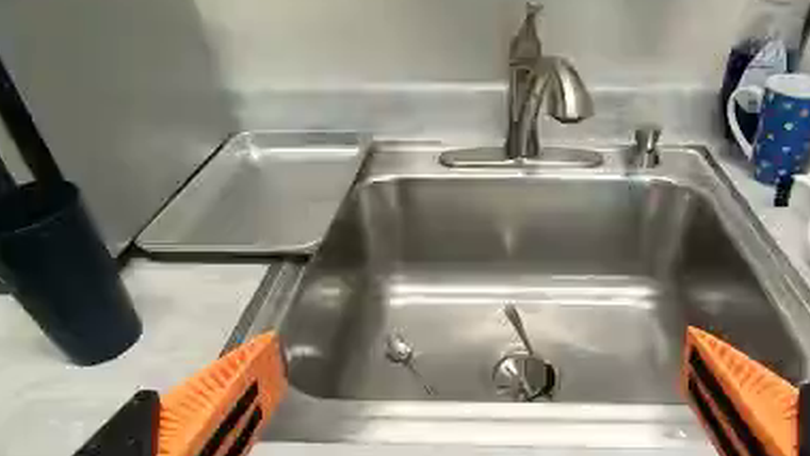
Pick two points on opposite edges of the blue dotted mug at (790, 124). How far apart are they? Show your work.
True size ≈ 12.5 cm
Endpoints: (770, 76), (807, 163)
Apparent size = √((807 - 770)² + (163 - 76)²) = 95 px
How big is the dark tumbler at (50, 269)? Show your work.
True size ≈ 16.9 cm
Endpoints: (10, 192), (100, 362)
Apparent size = √((100 - 10)² + (362 - 192)²) = 192 px
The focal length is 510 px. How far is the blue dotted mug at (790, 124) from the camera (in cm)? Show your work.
Depth = focal length · true size / apparent size = 510 · 12.5 / 95 = 67.1 cm
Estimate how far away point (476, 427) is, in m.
0.425
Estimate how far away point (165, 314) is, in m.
0.528
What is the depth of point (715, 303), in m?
0.637
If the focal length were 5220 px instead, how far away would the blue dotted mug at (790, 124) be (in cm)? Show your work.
Depth = focal length · true size / apparent size = 5220 · 12.5 / 95 = 686.8 cm
